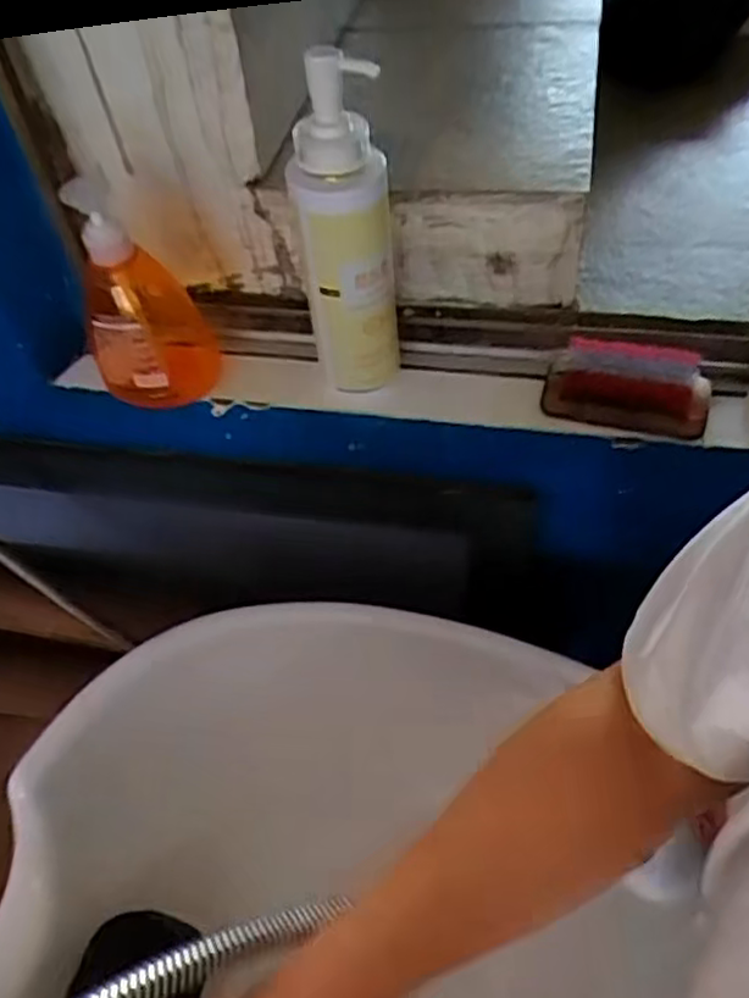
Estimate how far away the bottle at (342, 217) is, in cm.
52.6
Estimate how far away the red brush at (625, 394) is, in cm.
57.8
